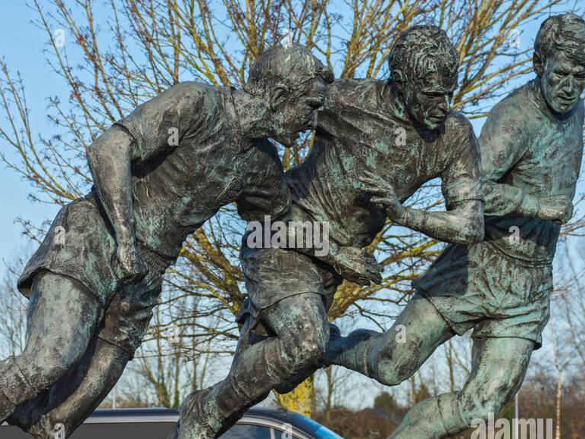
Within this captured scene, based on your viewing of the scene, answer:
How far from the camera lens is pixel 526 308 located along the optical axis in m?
5.32

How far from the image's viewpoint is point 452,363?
1734 inches

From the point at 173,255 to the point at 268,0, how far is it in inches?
358

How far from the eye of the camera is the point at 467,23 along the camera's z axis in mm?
13883

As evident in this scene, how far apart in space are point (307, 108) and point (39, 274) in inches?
51.4

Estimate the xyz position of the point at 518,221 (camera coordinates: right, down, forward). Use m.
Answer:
(1.01, 0.01, 5.36)

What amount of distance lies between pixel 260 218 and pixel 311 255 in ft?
0.91

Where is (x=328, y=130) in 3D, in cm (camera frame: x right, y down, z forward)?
(16, -39, 528)

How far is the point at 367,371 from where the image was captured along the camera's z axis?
5.26 m

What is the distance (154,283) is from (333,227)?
2.70ft

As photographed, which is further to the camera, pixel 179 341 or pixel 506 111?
pixel 179 341

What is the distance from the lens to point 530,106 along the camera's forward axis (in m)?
5.34

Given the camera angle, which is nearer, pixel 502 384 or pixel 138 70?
pixel 502 384

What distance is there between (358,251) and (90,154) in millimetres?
1255

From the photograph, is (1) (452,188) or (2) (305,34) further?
(2) (305,34)

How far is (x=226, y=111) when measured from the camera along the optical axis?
499 centimetres

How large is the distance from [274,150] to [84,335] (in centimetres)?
116

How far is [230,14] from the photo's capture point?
549 inches

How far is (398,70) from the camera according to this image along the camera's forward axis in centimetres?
506

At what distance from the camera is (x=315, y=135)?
5.46m

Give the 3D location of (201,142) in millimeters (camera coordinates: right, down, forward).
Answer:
(-374, -316, 4931)
